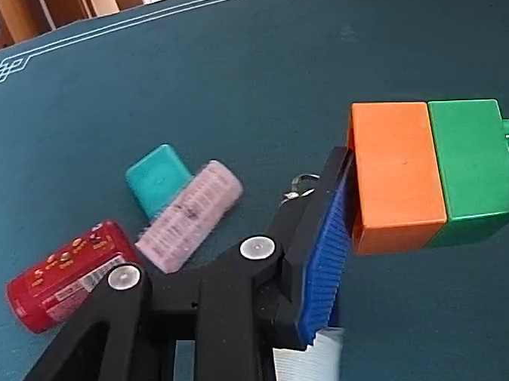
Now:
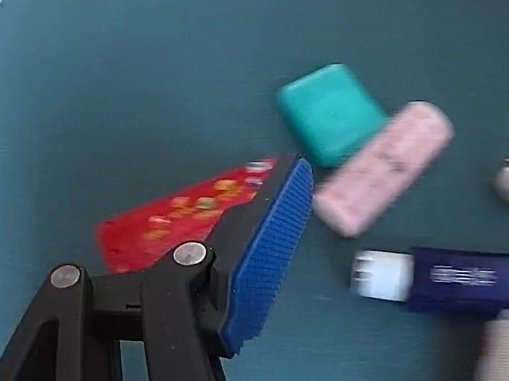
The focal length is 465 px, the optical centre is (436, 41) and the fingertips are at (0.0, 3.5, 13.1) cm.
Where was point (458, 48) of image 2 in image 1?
[269, 109]
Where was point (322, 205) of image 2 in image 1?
[141, 250]
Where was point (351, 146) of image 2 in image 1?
[167, 204]
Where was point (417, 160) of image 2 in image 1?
[209, 205]
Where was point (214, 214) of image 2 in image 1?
[68, 262]
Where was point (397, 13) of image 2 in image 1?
[223, 93]
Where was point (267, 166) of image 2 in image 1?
[100, 224]
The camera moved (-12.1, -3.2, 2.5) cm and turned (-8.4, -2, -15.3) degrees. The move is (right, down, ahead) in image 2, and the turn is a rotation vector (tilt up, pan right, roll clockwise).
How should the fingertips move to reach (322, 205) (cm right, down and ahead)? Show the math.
In image 1: (141, 250)
Lens distortion: too large to triangulate
Estimated depth ≈ 18.3 cm
Right of the camera ≈ -4.8 cm
Down from the camera ≈ 6.9 cm
Offset = (right, down, depth) - fingertips = (-4.8, 6.9, 18.3) - (0.0, 3.5, 13.1) = (-4.8, 3.4, 5.2) cm
Between the fingers? no
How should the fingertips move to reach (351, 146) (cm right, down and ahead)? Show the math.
In image 1: (167, 204)
Lens distortion: too large to triangulate
Estimated depth ≈ 21.2 cm
Right of the camera ≈ -4.0 cm
Down from the camera ≈ 5.0 cm
Offset = (right, down, depth) - fingertips = (-4.0, 5.0, 21.2) - (0.0, 3.5, 13.1) = (-4.0, 1.5, 8.1) cm
Between the fingers? no
